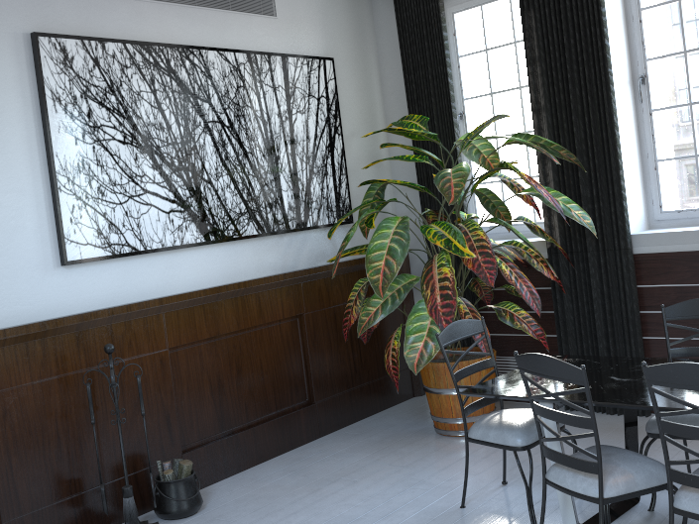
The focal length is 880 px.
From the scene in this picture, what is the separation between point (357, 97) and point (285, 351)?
2155mm

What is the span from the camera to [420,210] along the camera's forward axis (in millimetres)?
7113

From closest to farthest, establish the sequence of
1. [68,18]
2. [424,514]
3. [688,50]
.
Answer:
1. [424,514]
2. [68,18]
3. [688,50]

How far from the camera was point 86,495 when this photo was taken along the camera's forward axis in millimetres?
4792

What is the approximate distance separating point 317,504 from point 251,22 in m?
3.27

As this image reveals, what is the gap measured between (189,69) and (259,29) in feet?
2.64

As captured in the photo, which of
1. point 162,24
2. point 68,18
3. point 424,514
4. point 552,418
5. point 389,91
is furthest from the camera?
point 389,91

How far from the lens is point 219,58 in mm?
5752

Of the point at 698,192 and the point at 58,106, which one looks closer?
the point at 58,106

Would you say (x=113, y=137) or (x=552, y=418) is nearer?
(x=552, y=418)

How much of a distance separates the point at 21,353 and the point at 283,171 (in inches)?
92.2

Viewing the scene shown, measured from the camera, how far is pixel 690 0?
5.78 m

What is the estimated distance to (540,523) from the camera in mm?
3760

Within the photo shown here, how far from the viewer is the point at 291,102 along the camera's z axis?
6.29 meters

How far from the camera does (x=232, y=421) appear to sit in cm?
573

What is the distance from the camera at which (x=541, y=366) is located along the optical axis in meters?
3.53

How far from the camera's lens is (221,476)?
18.3 ft

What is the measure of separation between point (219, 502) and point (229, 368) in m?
0.92

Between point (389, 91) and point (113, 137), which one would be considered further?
point (389, 91)

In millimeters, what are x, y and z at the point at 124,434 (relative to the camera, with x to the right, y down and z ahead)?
(-1286, 985, 5006)

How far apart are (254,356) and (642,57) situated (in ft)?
10.9

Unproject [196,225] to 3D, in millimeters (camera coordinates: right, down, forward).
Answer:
(-966, -232, 5520)

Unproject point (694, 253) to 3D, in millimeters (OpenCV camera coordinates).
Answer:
(2175, -58, 5616)
